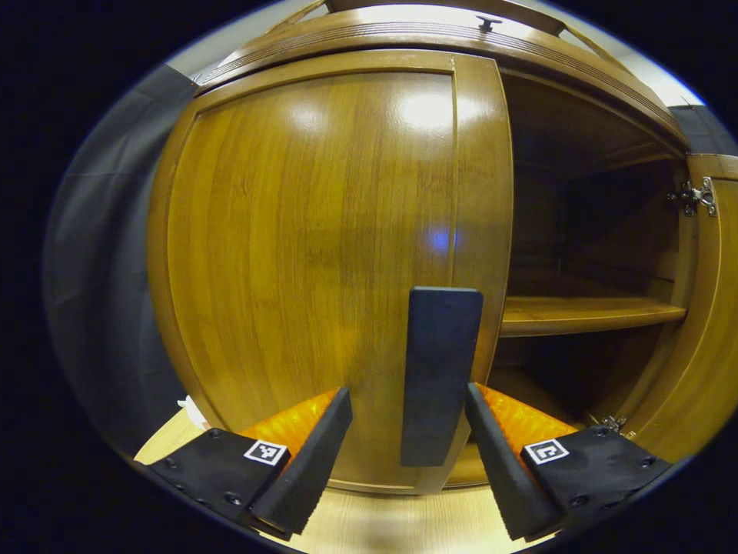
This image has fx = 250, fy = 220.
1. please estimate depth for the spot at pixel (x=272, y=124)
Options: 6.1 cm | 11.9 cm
11.9 cm
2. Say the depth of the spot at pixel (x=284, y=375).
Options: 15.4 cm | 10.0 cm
15.4 cm
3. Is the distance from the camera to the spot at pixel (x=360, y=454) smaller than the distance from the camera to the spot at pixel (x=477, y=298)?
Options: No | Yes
No
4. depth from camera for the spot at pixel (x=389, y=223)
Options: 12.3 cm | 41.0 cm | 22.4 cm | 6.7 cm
12.3 cm
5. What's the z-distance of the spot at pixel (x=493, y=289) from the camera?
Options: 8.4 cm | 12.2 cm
12.2 cm
